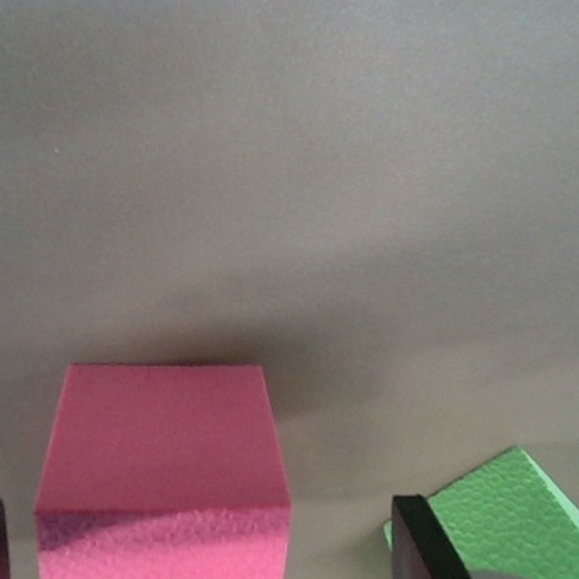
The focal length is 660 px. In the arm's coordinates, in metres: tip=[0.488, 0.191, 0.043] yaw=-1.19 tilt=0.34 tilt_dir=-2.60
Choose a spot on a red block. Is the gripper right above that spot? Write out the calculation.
Red block: pixel (161, 527)
Spot straight below the gripper: (202, 505)
Offset right in the picture ~ -0.009 m
Offset up in the picture ~ 0.005 m, ignoring height (the point only appears below the landing spot because of the viewpoint)
Picture right, in the arm's axes = (cos(yaw), sin(yaw)) = (cos(-1.19), sin(-1.19)) = (0.372, -0.928)
Picture up, in the arm's axes = (-sin(yaw), cos(yaw)) = (0.928, 0.372)
Move = offset right * picture right + offset up * picture up = -0.009 * (0.372, -0.928) + 0.005 * (0.928, 0.372) = (0.001, 0.010) m
Goal = tip + move = (0.488, 0.191) + (0.001, 0.010) = (0.489, 0.201) m
Distance to move = sqrt(0.001**2 + 0.010**2) = 0.010 m
Lined up (within 0.02 m)? 0.010 < 0.02, so yes
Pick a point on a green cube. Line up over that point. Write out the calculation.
Green cube: pixel (529, 527)
Spot straight below the gripper: (202, 505)
Offset right in the picture ~ 0.102 m
Offset up in the picture ~ -0.039 m
Picture right, in the arm's axes = (cos(yaw), sin(yaw)) = (cos(-1.19), sin(-1.19)) = (0.372, -0.928)
Picture up, in the arm's axes = (-sin(yaw), cos(yaw)) = (0.928, 0.372)
Move = offset right * picture right + offset up * picture up = 0.102 * (0.372, -0.928) + (-0.039) * (0.928, 0.372) = (0.002, -0.109) m
Goal = tip + move = (0.488, 0.191) + (0.002, -0.109) = (0.490, 0.082) m
Distance to move = sqrt(0.002**2 + (-0.109)**2) = 0.109 m
Lined up to begin with (within 0.02 m)? 0.109 >= 0.02, so no
